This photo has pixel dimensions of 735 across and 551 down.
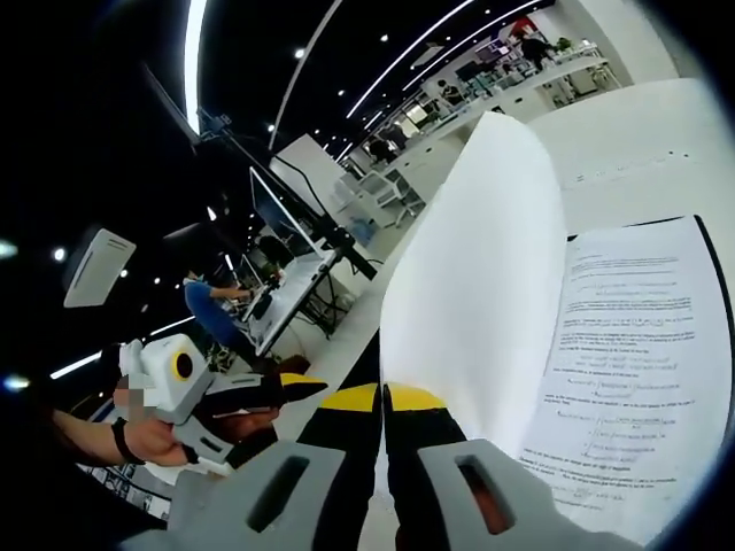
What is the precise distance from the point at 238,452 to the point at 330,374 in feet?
0.974

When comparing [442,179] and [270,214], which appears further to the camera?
[442,179]

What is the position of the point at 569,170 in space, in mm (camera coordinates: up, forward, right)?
(195, 295, 339)

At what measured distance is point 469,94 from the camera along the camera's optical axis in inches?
158.71

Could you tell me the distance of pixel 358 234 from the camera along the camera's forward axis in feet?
13.177

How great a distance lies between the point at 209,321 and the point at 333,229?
1.795m

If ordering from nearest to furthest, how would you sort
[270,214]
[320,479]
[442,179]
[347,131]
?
[320,479]
[270,214]
[442,179]
[347,131]

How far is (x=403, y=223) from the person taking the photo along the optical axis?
11.173 feet

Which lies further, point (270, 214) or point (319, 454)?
point (270, 214)

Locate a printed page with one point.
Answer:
(626, 357)

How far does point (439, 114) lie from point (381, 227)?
3295 millimetres

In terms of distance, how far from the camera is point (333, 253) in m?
0.491

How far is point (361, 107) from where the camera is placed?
4704 mm

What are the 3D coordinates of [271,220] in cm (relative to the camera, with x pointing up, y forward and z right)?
(15.9, 58.6, -27.8)

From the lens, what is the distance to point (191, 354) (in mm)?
167

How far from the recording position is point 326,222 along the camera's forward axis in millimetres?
619

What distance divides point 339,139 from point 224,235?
15.628 ft

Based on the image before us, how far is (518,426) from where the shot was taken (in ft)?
0.431
